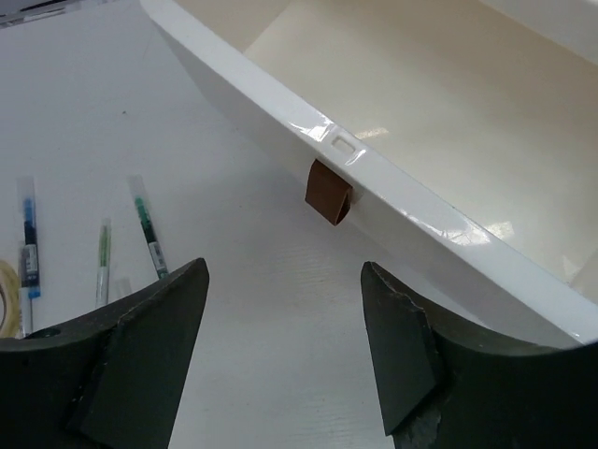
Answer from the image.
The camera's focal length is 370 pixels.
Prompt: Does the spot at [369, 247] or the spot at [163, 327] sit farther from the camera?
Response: I'd go with the spot at [369, 247].

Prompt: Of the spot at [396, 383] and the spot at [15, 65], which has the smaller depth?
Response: The spot at [396, 383] is nearer.

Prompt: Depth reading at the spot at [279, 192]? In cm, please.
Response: Somewhere near 38.1 cm.

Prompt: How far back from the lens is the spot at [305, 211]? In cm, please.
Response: I'd estimate 37.3 cm.

